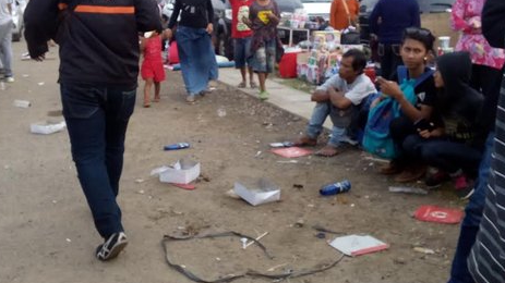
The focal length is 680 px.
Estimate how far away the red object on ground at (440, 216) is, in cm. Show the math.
Opposite edges: (414, 211), (462, 217)
Physical size ≈ 34.0 cm
Size in the image = √((462 − 414)² + (217 − 211)²) = 48 px
Depth = focal length × physical size / size in the image = 680 × 34.0 / 48 = 481.7 cm
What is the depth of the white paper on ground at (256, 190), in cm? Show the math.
Opposite edges: (233, 192), (281, 192)
Physical size ≈ 36.4 cm
Size in the image = 281 − 233 = 48 px
Depth = focal length × physical size / size in the image = 680 × 36.4 / 48 = 515.7 cm
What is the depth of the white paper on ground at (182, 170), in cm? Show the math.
Opposite edges: (158, 176), (200, 169)
Physical size ≈ 36.0 cm
Size in the image = √((200 − 158)² + (176 − 169)²) = 43 px
Depth = focal length × physical size / size in the image = 680 × 36.0 / 43 = 569.3 cm
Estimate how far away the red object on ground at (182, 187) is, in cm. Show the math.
Opposite edges: (172, 185), (195, 185)
Physical size ≈ 18.8 cm
Size in the image = 195 − 172 = 23 px
Depth = focal length × physical size / size in the image = 680 × 18.8 / 23 = 555.8 cm
